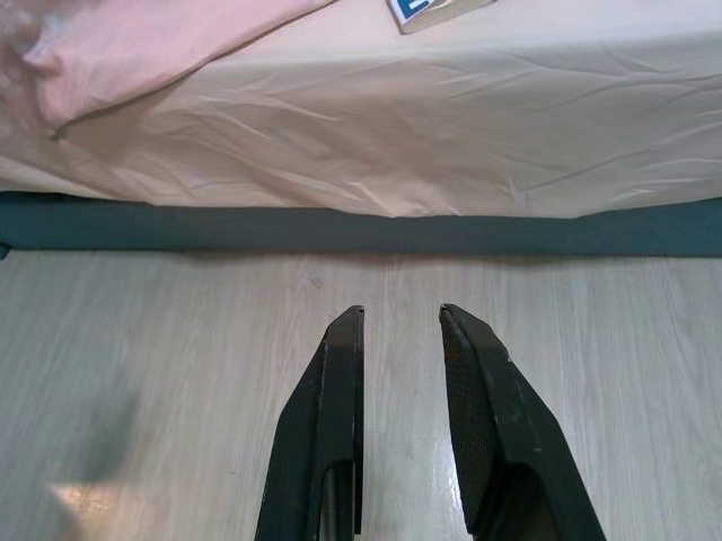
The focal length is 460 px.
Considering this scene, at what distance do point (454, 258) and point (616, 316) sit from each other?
0.283 metres

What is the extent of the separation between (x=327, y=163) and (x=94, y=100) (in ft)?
0.856

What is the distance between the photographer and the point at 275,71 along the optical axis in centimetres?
49.7

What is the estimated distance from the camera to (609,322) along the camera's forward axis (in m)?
0.739

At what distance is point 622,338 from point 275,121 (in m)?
0.629

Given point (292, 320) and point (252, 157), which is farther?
point (292, 320)

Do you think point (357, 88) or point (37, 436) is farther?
point (37, 436)

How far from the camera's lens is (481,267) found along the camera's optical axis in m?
0.815

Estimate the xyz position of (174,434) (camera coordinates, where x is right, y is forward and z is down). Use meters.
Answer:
(-0.294, 0.728, 0.275)

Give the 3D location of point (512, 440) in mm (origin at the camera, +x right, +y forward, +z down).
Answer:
(23, 67, 26)

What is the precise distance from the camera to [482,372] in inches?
3.09

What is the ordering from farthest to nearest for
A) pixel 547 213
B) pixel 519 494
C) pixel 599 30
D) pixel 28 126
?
pixel 547 213 > pixel 28 126 > pixel 599 30 > pixel 519 494

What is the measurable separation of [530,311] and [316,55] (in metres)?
0.533

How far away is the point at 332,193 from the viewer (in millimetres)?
610

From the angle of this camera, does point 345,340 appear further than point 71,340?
No

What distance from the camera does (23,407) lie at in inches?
31.55

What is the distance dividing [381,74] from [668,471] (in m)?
0.664

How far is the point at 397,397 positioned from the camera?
72.1 cm

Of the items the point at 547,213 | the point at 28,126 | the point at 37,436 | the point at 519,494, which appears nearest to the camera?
the point at 519,494

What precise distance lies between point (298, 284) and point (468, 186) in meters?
0.403

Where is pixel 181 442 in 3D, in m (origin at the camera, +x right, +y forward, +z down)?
(-0.280, 0.721, 0.284)

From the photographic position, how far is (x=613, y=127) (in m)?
0.478

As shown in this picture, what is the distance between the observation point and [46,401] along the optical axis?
79.9 centimetres
